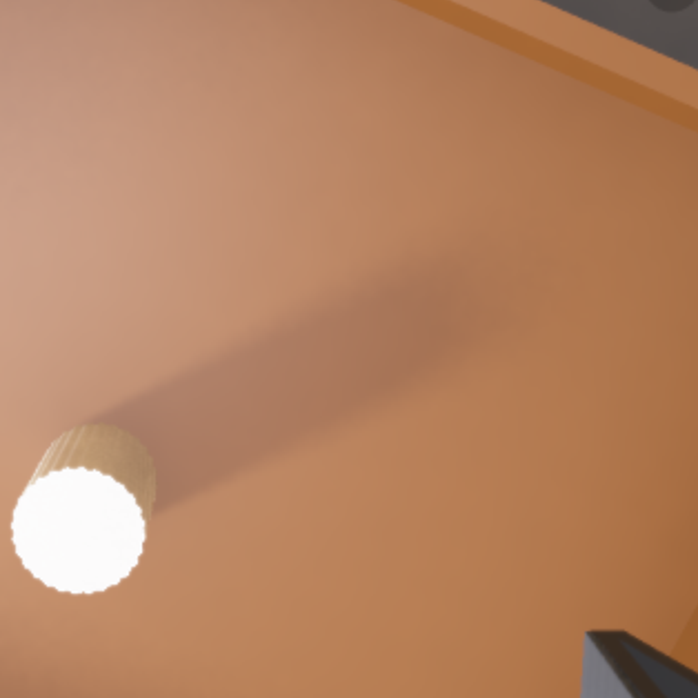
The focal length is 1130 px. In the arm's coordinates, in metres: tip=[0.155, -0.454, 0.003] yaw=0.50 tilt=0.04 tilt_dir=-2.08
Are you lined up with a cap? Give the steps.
Cap: at (87, 510)
Going straight down, the gripper lands at: (229, 454)
Error right in the picture ≈ -0.021 m
Error up in the picture ≈ -0.001 m
Picture right, in the arm's axes = (cos(yaw), sin(yaw)) = (cos(0.50), sin(0.50)) = (0.878, 0.479)
Picture up, in the arm's axes = (-sin(yaw), cos(yaw)) = (-0.479, 0.878)
Move = error right × picture right + error up × picture up = -0.021 × (0.878, 0.479) + (-0.001) × (-0.479, 0.878) = (-0.018, -0.011) m
New position = tip + move = (0.155, -0.454) + (-0.018, -0.011) = (0.137, -0.465) m
Length of the move = √((-0.018)² + (-0.011)²) = 0.021 m
Lined up (within 0.02 m)? 0.021 ≥ 0.02, so no
